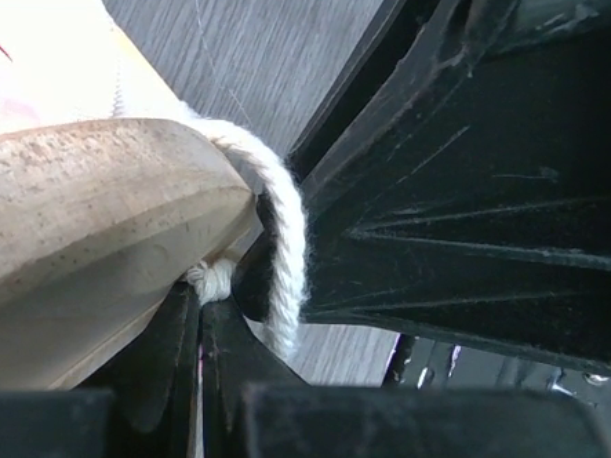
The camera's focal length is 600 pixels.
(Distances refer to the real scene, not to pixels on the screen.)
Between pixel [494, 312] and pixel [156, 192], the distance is 73 millimeters.
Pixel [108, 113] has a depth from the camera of 120 millimeters.
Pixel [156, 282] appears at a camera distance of 90 millimeters.
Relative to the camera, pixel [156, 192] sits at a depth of 72 millimeters.
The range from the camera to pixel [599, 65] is 81 millimeters.
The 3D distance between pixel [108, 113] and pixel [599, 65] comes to 87 millimeters.
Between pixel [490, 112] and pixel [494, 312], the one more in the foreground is pixel [490, 112].
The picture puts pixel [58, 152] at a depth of 61 millimeters.
